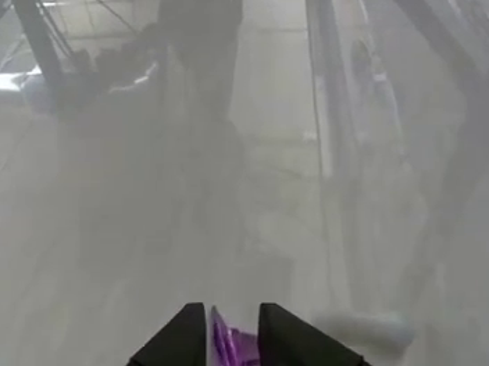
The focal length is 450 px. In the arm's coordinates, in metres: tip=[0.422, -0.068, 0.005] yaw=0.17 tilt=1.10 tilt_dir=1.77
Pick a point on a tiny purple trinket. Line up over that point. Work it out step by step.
Tiny purple trinket: at (231, 365)
Going straight down, the gripper lands at: (234, 338)
Error right in the picture ≈ -0.001 m
Error up in the picture ≈ -0.008 m
Picture right, in the arm's axes = (cos(yaw), sin(yaw)) = (cos(0.17), sin(0.17)) = (0.986, 0.169)
Picture up, in the arm's axes = (-sin(yaw), cos(yaw)) = (-0.169, 0.986)
Move = error right × picture right + error up × picture up = -0.001 × (0.986, 0.169) + (-0.008) × (-0.169, 0.986) = (0.000, -0.008) m
Goal = tip + move = (0.422, -0.068) + (0.000, -0.008) = (0.422, -0.076) m
Length of the move = √(0.000² + (-0.008)²) = 0.008 m
Lined up before moving (within 0.02 m)? 0.008 < 0.02, so yes
